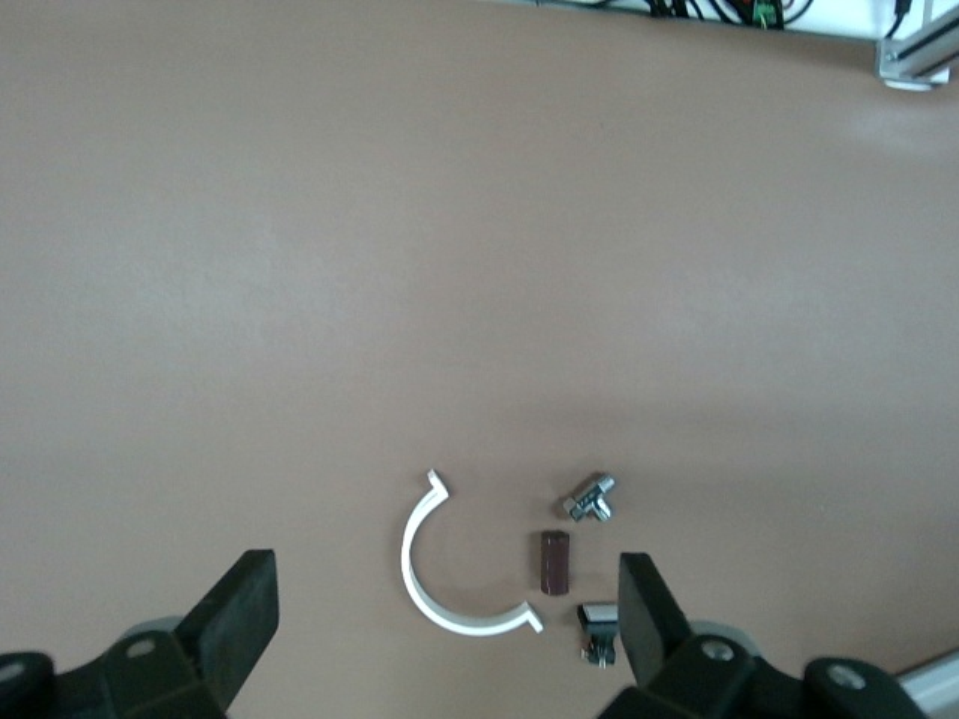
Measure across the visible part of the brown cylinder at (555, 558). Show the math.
Actual span ≈ 6.6 cm
Endpoints: (555, 531), (555, 595)
Span in the image = 595 - 531 = 64 px
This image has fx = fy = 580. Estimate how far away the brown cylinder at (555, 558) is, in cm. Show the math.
Depth = focal length · actual span / span in the image = 580 · 6.6 / 64 = 59.8 cm
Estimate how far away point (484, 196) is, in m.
0.597
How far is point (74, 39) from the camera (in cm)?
55.5
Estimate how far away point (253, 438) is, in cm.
58.6
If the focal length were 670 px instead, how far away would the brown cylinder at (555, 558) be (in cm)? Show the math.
Depth = focal length · actual span / span in the image = 670 · 6.6 / 64 = 69.1 cm
